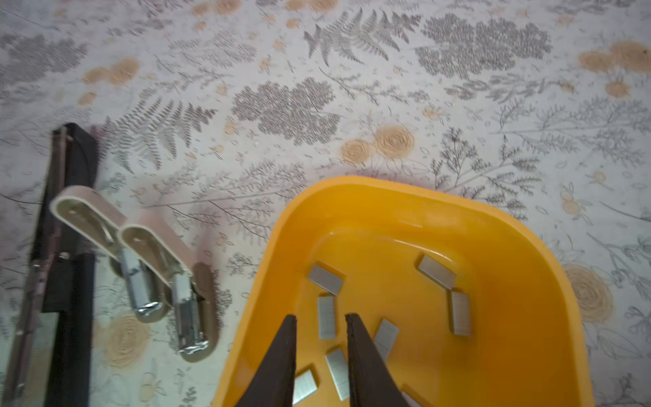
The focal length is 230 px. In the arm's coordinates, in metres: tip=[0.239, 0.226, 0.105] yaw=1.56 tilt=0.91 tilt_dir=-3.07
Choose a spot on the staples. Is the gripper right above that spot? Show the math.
Staples: at (326, 280)
Going straight down, the gripper lands at: (331, 320)
Error right in the picture: about -0.003 m
Error up in the picture: about 0.027 m
Picture right, in the arm's axes = (cos(yaw), sin(yaw)) = (cos(1.56), sin(1.56)) = (0.011, 1.000)
Picture up, in the arm's axes = (-sin(yaw), cos(yaw)) = (-1.000, 0.011)
Move = error right * picture right + error up * picture up = -0.003 * (0.011, 1.000) + 0.027 * (-1.000, 0.011) = (-0.027, -0.003) m
Target = tip + move = (0.239, 0.226) + (-0.027, -0.003) = (0.212, 0.223) m
Length of the move = sqrt((-0.027)^2 + (-0.003)^2) = 0.027 m
Lined up (within 0.02 m)? 0.027 >= 0.02, so no
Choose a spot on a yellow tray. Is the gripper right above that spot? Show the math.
Yellow tray: at (387, 183)
Going straight down, the gripper lands at: (331, 320)
Error right in the picture: about 0.041 m
Error up in the picture: about 0.074 m
Picture right, in the arm's axes = (cos(yaw), sin(yaw)) = (cos(1.56), sin(1.56)) = (0.011, 1.000)
Picture up, in the arm's axes = (-sin(yaw), cos(yaw)) = (-1.000, 0.011)
Move = error right * picture right + error up * picture up = 0.041 * (0.011, 1.000) + 0.074 * (-1.000, 0.011) = (-0.074, 0.042) m
Target = tip + move = (0.239, 0.226) + (-0.074, 0.042) = (0.165, 0.268) m
Length of the move = sqrt((-0.074)^2 + 0.042^2) = 0.085 m
Lined up (within 0.02 m)? 0.085 >= 0.02, so no
